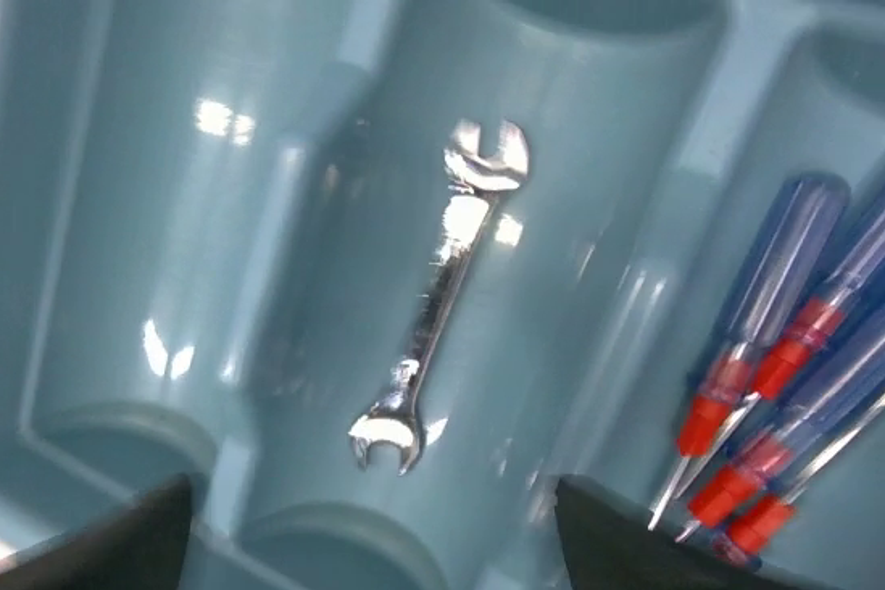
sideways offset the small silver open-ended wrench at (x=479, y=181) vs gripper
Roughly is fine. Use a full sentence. Taken left-right from the claw, the small silver open-ended wrench at (x=479, y=181) is located 4 cm right.
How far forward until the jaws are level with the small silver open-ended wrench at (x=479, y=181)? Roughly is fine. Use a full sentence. In the pointing direction, the distance still to close between the jaws and the small silver open-ended wrench at (x=479, y=181) is 15 cm.
